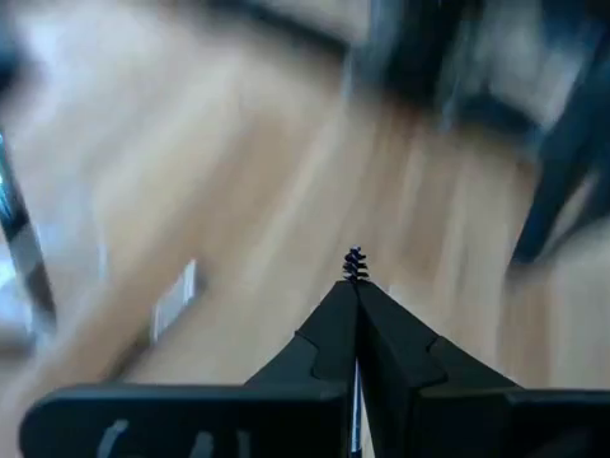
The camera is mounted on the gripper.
(1) Checking: how far is point [491, 308] from my camera right now? [meters]
Solution: 0.297
(2) whether point [148, 191] is farther from the viewer than point [201, 93]
Write 1 for yes and 0 for no.
Solution: 0
(3) Is point [159, 160] in front of point [115, 54], as seen from the camera? Write 1 for yes and 0 for no.
Solution: 1
(4) Tell me the distance from the viewpoint to point [346, 187]. [meters]
Solution: 0.333
(5) what is distance of point [421, 291] to the camera
[meters]
Solution: 0.294
